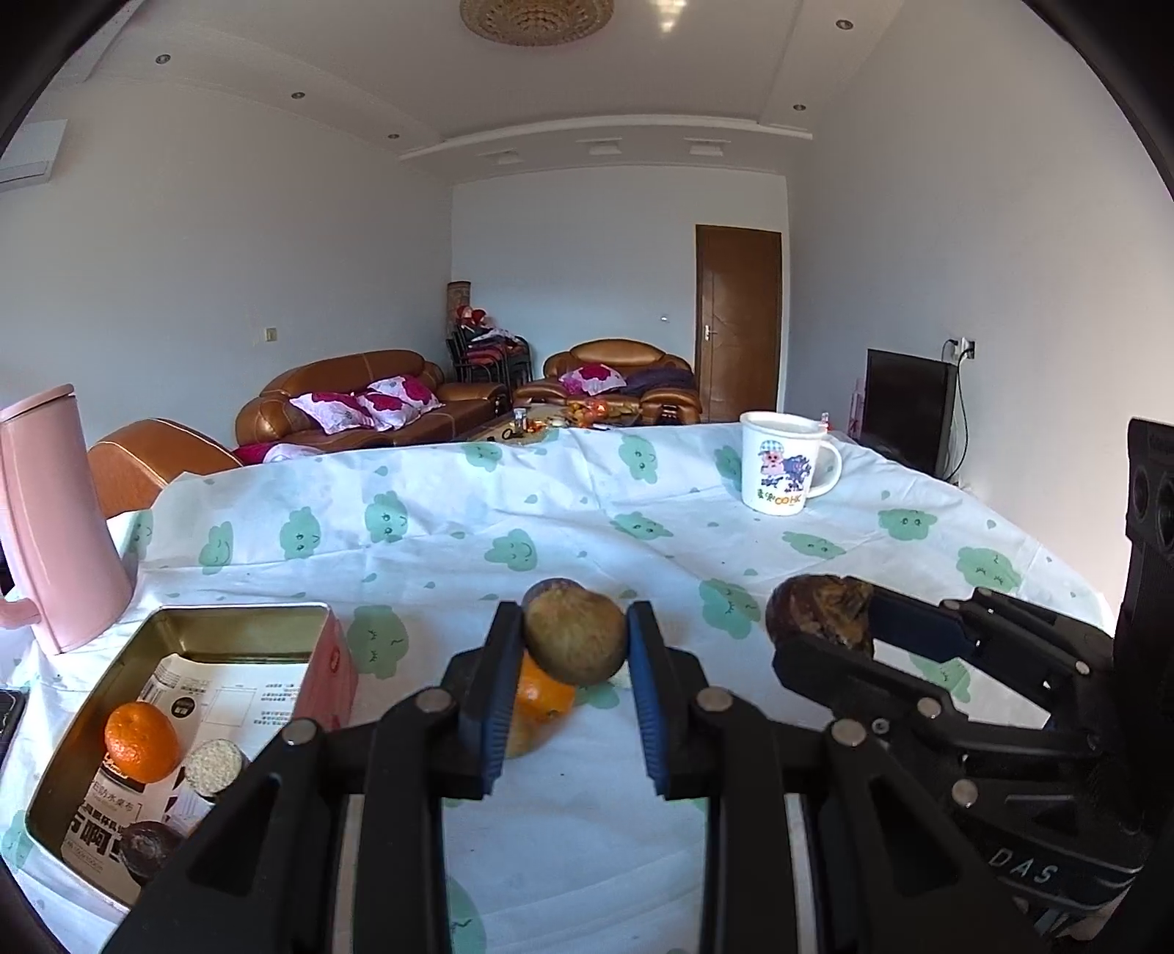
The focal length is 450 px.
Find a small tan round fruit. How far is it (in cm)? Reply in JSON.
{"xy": [577, 634], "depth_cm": 10.5}
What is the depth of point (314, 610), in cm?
21.7
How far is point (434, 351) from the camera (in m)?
4.228
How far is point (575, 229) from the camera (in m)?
3.939
